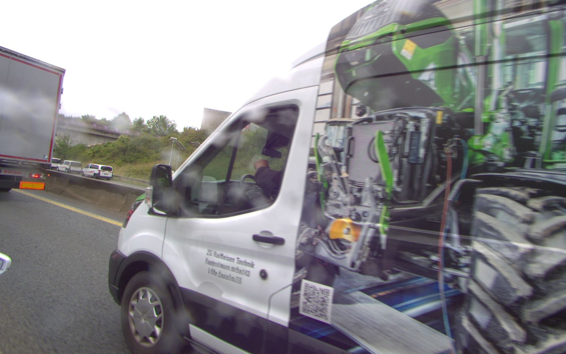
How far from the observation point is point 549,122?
1.15 m

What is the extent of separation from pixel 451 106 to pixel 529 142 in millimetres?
291

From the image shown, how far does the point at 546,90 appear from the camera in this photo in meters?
1.17

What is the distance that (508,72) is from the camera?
1.12 m

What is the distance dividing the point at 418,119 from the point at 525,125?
1.20 feet

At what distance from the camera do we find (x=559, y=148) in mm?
1106

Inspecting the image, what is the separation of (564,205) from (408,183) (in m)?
0.56

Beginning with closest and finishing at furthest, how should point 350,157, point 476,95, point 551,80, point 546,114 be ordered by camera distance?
1. point 546,114
2. point 551,80
3. point 476,95
4. point 350,157

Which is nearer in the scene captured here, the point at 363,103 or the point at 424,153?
the point at 424,153

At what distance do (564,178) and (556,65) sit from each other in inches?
16.0

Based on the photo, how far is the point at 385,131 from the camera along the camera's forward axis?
134 cm

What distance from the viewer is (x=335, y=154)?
1499 mm

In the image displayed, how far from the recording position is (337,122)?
147 cm

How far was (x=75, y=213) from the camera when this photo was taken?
312 inches

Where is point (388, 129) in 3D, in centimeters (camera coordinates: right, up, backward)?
(47, 24, -131)

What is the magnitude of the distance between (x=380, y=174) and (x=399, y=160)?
103mm

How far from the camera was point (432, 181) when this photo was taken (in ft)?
4.43

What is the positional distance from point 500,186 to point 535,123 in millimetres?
323

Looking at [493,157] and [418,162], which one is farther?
[418,162]

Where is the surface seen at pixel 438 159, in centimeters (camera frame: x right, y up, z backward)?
(65, 10, -123)

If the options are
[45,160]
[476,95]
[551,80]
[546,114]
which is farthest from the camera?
[45,160]

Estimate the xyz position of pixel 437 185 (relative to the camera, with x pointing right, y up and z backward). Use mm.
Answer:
(631, -4, -1201)

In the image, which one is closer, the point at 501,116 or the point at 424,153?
the point at 501,116
